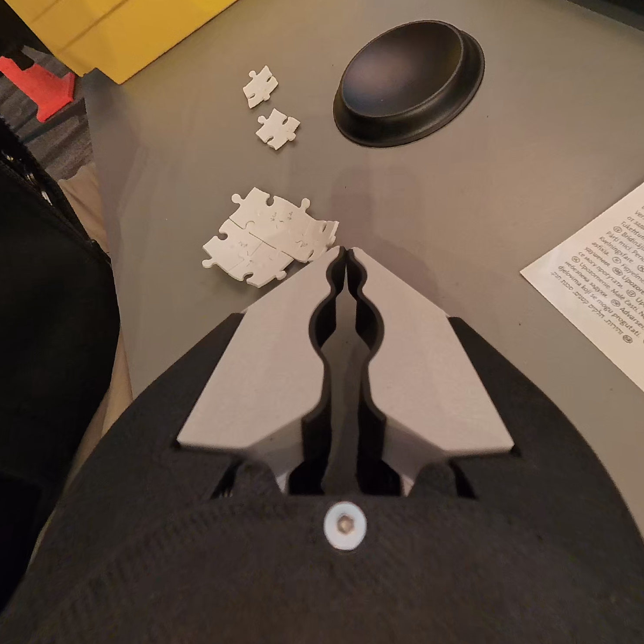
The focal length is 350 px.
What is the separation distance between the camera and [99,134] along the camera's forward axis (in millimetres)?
349

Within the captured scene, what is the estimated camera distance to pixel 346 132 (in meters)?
0.202

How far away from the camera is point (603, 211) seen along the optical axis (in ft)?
0.431

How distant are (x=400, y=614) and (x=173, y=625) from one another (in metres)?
0.026

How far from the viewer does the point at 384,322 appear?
0.304ft

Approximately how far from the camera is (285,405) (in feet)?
0.243

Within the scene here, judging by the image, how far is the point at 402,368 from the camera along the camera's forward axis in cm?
8.0

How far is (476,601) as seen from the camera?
46 mm

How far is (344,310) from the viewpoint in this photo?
0.567ft

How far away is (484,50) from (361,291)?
18.1cm

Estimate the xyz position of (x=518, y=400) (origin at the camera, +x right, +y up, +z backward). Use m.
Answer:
(0.041, -0.016, -0.072)

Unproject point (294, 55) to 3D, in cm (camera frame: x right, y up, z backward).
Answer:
(-2.0, 20.6, -25.2)

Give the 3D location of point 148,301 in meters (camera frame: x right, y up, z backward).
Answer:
(-0.112, 0.015, -0.239)

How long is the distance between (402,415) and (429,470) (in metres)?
0.012

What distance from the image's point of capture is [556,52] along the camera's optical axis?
0.518 feet

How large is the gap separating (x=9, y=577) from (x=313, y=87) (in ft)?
1.090

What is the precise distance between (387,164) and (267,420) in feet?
0.537

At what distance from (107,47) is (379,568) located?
1.449 feet
